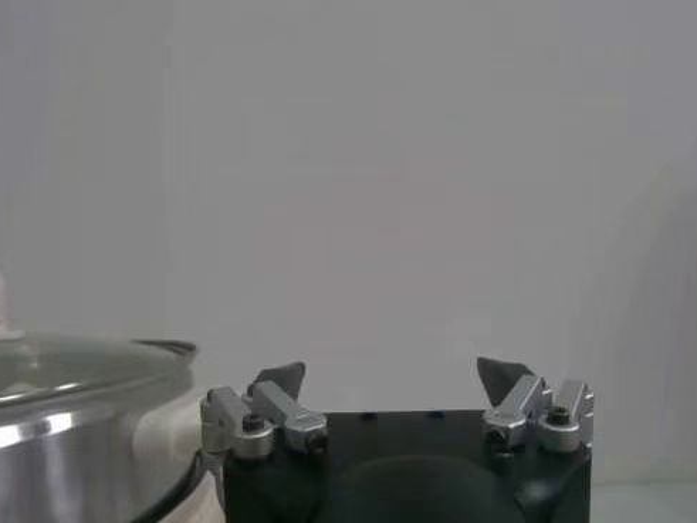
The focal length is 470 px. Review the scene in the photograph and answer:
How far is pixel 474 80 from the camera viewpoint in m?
0.53

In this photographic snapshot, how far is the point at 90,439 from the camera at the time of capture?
0.666ft

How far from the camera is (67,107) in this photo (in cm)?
59.2

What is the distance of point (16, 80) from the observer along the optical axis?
1.963 feet

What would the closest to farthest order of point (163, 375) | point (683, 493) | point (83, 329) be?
point (163, 375)
point (683, 493)
point (83, 329)

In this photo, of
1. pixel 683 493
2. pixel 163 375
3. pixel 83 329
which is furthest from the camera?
pixel 83 329

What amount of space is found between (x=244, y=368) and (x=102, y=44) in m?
0.43

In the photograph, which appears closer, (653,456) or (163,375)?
(163,375)

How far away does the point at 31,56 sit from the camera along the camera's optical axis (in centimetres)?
59.6

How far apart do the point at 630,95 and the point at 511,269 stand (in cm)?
23.8

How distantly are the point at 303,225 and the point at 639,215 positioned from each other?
38.9 cm

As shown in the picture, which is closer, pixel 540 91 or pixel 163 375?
pixel 163 375

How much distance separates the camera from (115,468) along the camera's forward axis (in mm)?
212

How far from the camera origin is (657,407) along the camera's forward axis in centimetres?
50.5

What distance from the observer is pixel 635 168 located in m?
0.51

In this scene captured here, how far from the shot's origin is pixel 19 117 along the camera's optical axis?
1.967 feet

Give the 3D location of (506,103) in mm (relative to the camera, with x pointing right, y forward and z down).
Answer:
(181, 527, -181)

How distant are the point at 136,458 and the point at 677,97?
615mm

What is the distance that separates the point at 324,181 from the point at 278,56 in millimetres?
160

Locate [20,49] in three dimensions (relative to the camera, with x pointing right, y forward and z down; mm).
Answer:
(-397, 597, -257)

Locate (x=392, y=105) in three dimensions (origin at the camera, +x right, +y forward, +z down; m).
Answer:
(0.052, 0.546, -0.181)

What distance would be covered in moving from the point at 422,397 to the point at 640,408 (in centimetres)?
25.1
